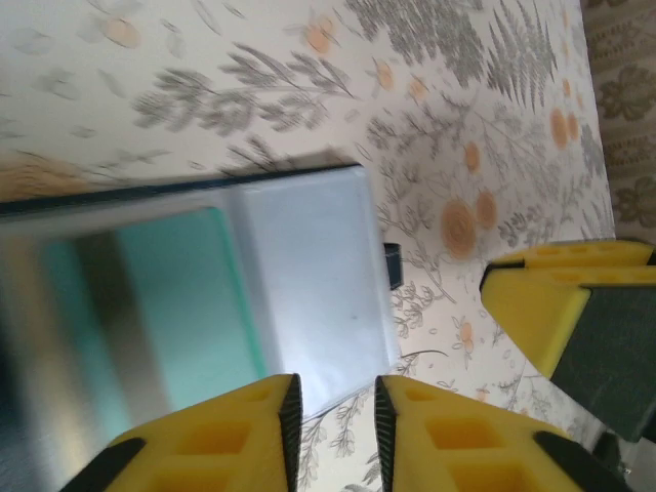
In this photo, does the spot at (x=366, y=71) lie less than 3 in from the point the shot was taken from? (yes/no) no
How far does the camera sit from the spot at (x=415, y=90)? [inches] Roughly 9.3 in from the viewpoint.
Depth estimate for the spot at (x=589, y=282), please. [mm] Roughly 134 mm from the viewpoint.
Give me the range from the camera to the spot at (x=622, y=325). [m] Close to 0.127 m.
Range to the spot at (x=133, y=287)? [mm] Maybe 120 mm.
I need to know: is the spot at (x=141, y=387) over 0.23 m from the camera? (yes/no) no
